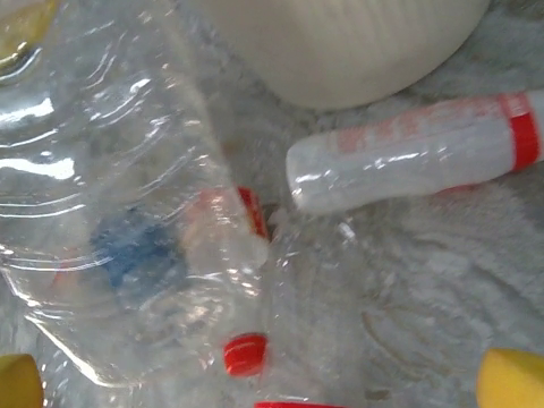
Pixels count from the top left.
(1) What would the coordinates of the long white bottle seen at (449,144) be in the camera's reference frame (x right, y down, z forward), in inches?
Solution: (4.4, -1.4, 9.9)
